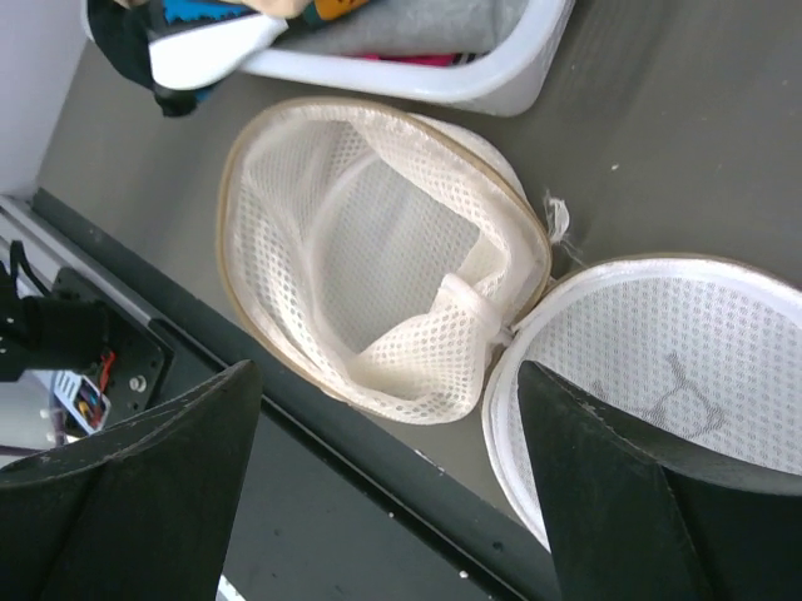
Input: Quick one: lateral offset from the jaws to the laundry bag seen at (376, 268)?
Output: Left: 10 millimetres
